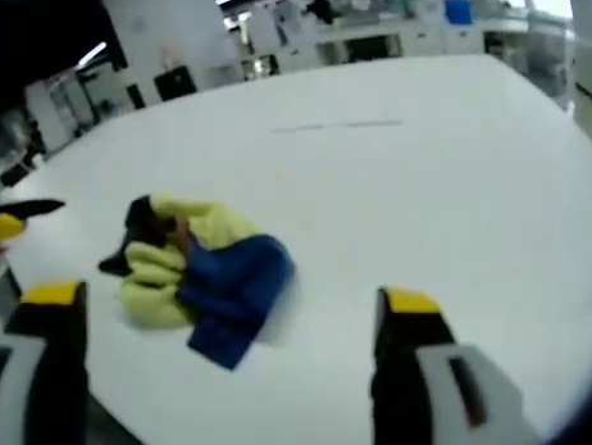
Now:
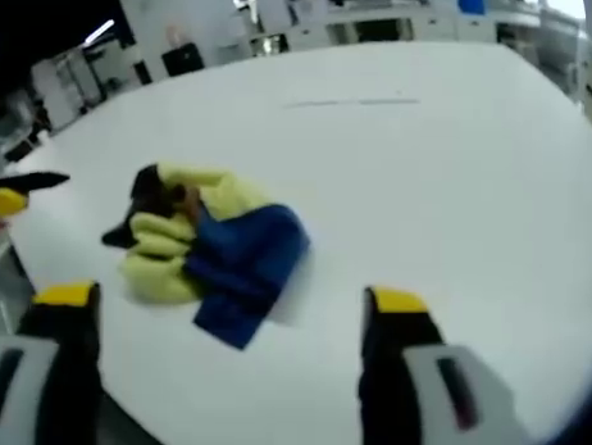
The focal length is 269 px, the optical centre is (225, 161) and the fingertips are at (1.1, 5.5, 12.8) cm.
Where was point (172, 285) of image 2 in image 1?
[166, 311]
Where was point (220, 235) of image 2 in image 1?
[210, 264]
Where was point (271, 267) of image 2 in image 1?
[257, 293]
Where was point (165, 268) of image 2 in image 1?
[159, 295]
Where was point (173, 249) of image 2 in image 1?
[166, 277]
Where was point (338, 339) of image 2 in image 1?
[324, 358]
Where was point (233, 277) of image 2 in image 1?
[223, 303]
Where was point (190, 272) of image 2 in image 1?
[182, 299]
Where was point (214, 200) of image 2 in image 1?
[204, 231]
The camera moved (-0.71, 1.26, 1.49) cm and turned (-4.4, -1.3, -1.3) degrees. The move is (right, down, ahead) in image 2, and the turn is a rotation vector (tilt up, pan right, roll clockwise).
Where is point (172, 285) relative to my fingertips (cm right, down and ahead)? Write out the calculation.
Same point in image 1: (166, 311)
Lens distortion: too large to triangulate
Estimated depth: about 23.9 cm
Right of the camera: about -5.2 cm
Down from the camera: about 12.1 cm
From the fingertips = (right, down, depth) - fingertips = (-5.2, 12.1, 23.9) - (1.1, 5.5, 12.8) = (-6.3, 6.6, 11.1) cm
Between the fingers? no
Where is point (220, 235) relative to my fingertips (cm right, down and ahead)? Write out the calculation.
Same point in image 1: (210, 264)
Lens distortion: small
Without the rotation = (210, 264) rotated by (4.4, 1.3, 1.3) degrees = (214, 241)
Parallax in x = 214 - 220 = -6 px, too small to triangulate
Estimated depth: about 23.4 cm
Right of the camera: about -0.5 cm
Down from the camera: about 6.7 cm
From the fingertips = (right, down, depth) - fingertips = (-0.5, 6.7, 23.4) - (1.1, 5.5, 12.8) = (-1.6, 1.2, 10.6) cm
Between the fingers? no
